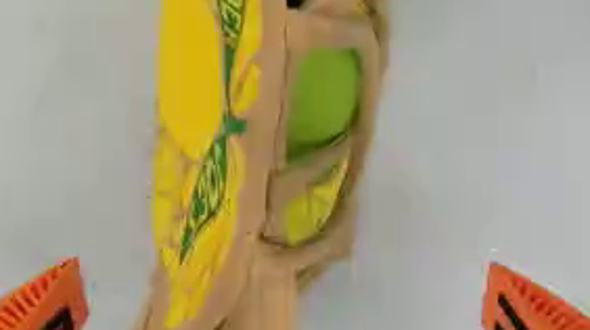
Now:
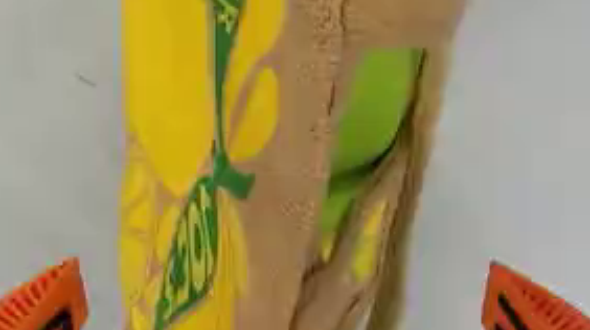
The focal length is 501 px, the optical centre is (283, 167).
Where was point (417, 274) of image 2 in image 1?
[372, 235]
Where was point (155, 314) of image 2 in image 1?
[181, 242]
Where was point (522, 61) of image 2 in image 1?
[439, 73]
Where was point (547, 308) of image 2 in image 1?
on the gripper
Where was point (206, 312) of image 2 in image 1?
[219, 216]
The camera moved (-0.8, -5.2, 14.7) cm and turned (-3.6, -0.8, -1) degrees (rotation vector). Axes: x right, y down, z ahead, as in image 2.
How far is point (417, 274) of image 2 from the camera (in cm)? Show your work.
In image 1: (372, 235)
Lens distortion: small
Without the rotation = (372, 235) rotated by (3.6, 0.8, 1) degrees = (378, 205)
Shift in y = 205 − 274 = -69 px
Pixels from centre = 205 − 167 = 38 px
Depth = (focal length × move down − pixels from centre × move ahead) ÷ shift = (501 × (-5.2) − 38 × 14.7) ÷ (-69) = (-2605.2 − 558.6) ÷ (-69) = -3163.8 ÷ (-69) = 45.9 cm
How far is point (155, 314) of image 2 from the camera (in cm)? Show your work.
In image 1: (181, 242)
Lens distortion: small
Without the rotation = (181, 242) rotated by (3.6, 0.8, 1) degrees = (188, 208)
Shift in y = 208 − 314 = -106 px
Pixels from centre = 208 − 167 = 41 px
Depth = (focal length × move down − pixels from centre × move ahead) ÷ shift = (501 × (-5.2) − 41 × 14.7) ÷ (-106) = (-2605.2 − 602.7) ÷ (-106) = -3207.9 ÷ (-106) = 30.3 cm
